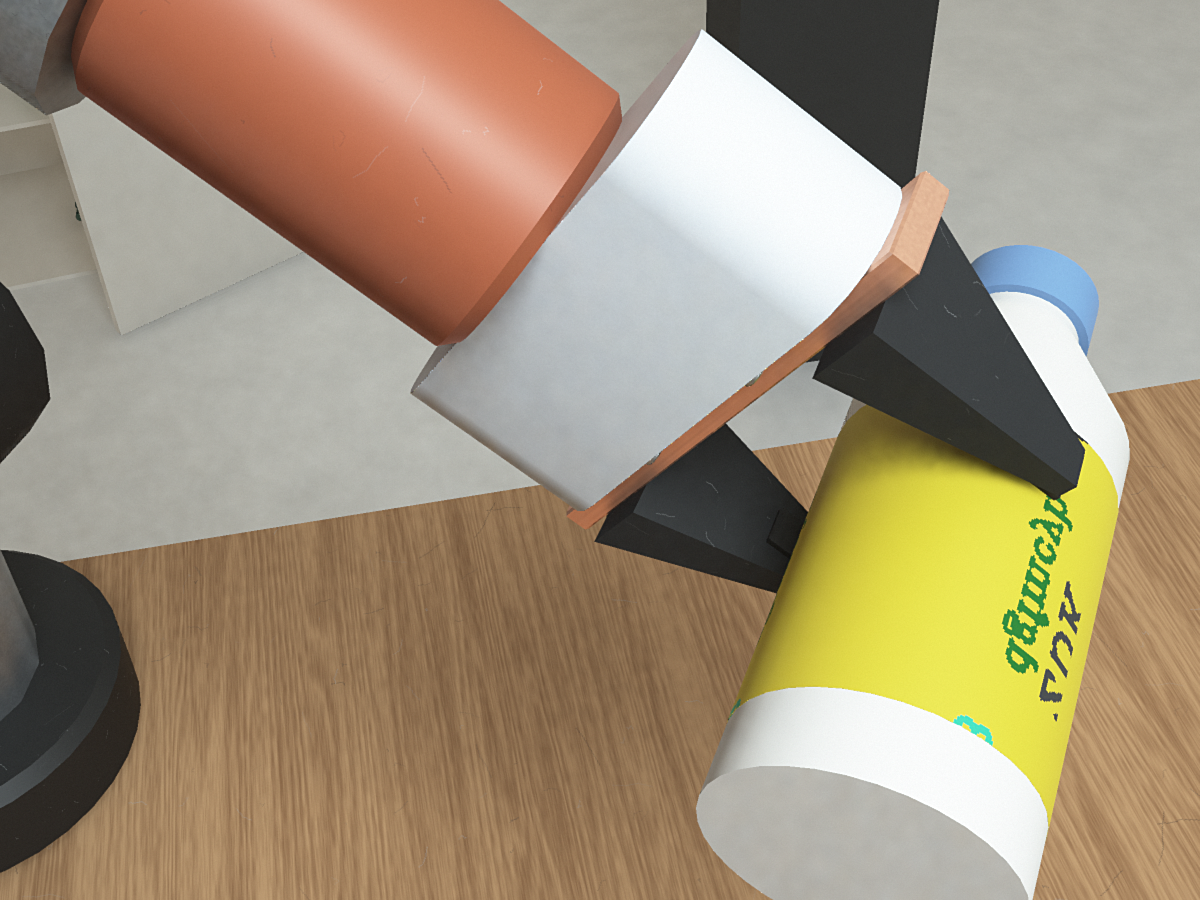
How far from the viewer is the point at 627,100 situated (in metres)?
2.191

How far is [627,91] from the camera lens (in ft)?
7.254

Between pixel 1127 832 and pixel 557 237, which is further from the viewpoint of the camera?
pixel 1127 832

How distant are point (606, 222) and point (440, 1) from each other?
0.149 ft

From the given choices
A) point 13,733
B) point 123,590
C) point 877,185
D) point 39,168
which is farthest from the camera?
point 39,168

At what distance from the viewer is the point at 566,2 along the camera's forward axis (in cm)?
243.1

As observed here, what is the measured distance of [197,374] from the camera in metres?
1.748

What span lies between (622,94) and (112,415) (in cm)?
92.0

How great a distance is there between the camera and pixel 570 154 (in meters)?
0.240

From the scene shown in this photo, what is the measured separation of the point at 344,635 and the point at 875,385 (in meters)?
0.316

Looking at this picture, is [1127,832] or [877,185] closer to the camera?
[877,185]

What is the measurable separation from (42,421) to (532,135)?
1584 mm

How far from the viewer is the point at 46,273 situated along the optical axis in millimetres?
1896

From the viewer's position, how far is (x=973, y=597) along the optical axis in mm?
244

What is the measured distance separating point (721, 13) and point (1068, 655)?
1320 millimetres

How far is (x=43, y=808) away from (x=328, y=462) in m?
1.197

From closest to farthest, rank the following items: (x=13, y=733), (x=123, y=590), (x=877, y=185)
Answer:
(x=877, y=185) → (x=13, y=733) → (x=123, y=590)

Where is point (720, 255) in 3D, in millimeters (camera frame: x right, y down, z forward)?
(19, -30, 231)

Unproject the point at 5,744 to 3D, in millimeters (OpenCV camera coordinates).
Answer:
(-178, 88, 443)

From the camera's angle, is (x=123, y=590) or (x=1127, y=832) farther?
(x=123, y=590)

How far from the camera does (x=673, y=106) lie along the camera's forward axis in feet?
0.730

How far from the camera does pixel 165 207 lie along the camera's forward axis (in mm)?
1750

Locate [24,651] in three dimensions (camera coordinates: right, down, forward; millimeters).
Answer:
(-177, 62, 456)
